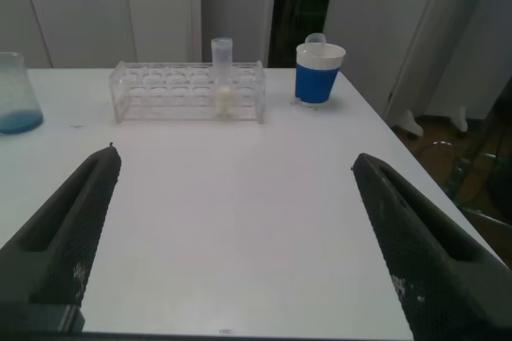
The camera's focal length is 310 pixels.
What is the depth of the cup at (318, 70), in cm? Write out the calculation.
Real size ~ 6.6 cm
Edges: (296, 62), (335, 76)
Size in pixels = sqrt((335 - 296)**2 + (76 - 62)**2) = 41 px
Distance from the camera = focal length * real size / size in pixels = 310 * 6.6 / 41 = 49.9 cm
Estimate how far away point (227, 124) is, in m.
0.49
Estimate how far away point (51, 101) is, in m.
0.56
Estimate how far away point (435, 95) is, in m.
1.76
